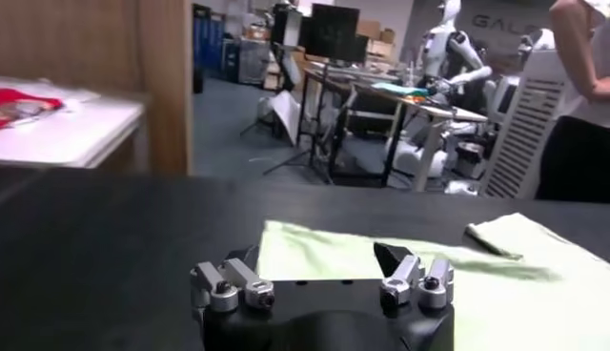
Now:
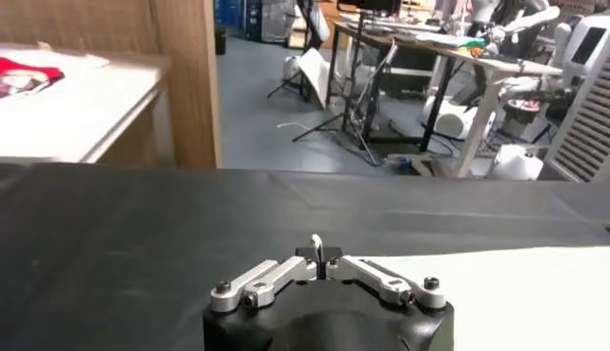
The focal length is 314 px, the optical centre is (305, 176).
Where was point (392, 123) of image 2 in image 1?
[357, 160]
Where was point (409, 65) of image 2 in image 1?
[372, 109]
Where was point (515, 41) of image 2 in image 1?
[461, 92]
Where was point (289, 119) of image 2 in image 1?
[260, 154]
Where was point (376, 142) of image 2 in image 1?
[341, 177]
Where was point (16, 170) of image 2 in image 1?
[37, 171]
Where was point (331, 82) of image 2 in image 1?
[301, 122]
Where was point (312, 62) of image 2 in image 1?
[283, 103]
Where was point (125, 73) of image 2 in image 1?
[114, 106]
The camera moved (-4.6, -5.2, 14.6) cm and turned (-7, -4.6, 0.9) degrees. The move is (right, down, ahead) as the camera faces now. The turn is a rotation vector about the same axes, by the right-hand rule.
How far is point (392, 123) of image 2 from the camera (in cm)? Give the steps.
Match in image 1: (357, 160)
Lens distortion: small
Without the rotation = (357, 160) rotated by (7, 4.6, -0.9) degrees = (384, 119)
Shift in x = 384 - 392 = -8 px, too small to triangulate
Estimated depth ≈ 288.3 cm
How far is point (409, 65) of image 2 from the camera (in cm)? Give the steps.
Match in image 1: (372, 109)
Lens distortion: small
Without the rotation = (372, 109) rotated by (7, 4.6, -0.9) degrees = (400, 64)
Shift in x = 400 - 409 = -9 px, too small to triangulate
Estimated depth ≈ 368.9 cm
